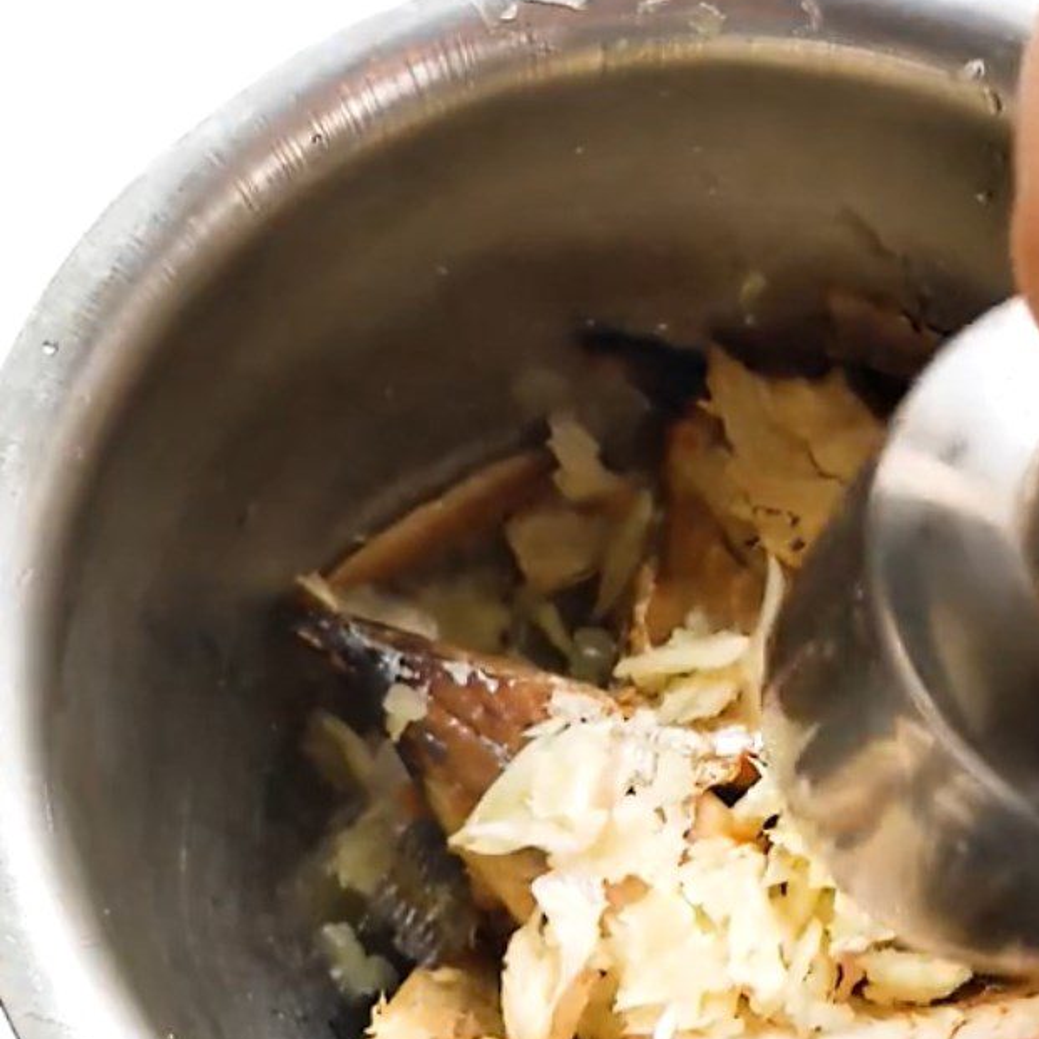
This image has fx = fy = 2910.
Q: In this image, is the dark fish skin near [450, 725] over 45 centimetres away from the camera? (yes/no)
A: No
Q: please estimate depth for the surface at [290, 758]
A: Roughly 34.3 centimetres
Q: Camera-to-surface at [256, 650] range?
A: Roughly 33.6 centimetres
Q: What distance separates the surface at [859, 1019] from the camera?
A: Roughly 31.8 centimetres
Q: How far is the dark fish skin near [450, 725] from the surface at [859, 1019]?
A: Roughly 6.1 centimetres
